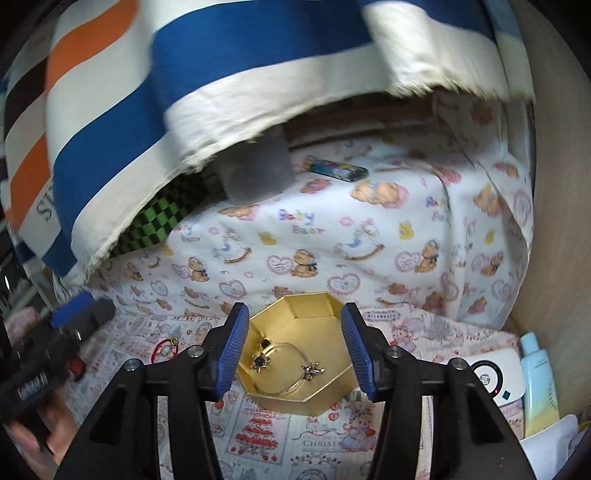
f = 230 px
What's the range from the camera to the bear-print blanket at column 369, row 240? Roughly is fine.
19 cm
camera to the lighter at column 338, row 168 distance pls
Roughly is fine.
20 cm
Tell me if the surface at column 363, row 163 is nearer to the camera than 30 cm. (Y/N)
Y
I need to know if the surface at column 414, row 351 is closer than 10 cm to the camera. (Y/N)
N
